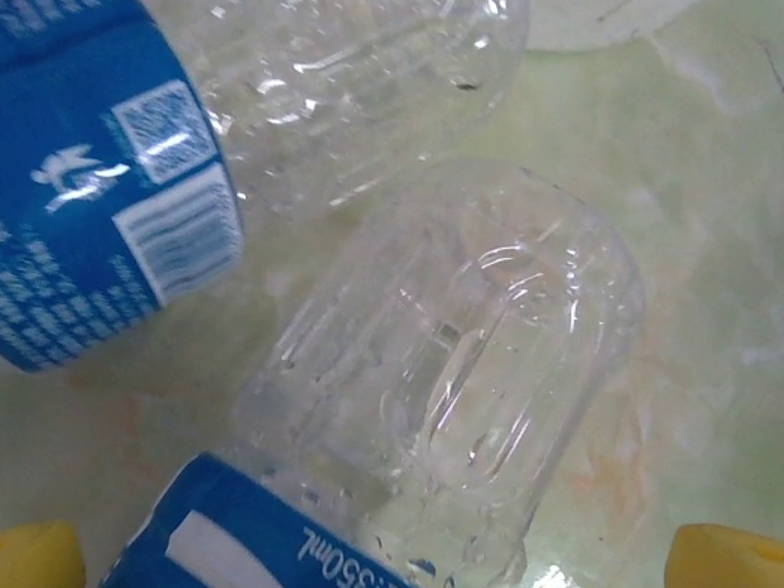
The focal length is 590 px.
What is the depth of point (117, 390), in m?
0.134
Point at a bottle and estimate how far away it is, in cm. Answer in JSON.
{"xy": [357, 525], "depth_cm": 14.5}
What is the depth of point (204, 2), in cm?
9.0
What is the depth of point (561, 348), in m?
0.170
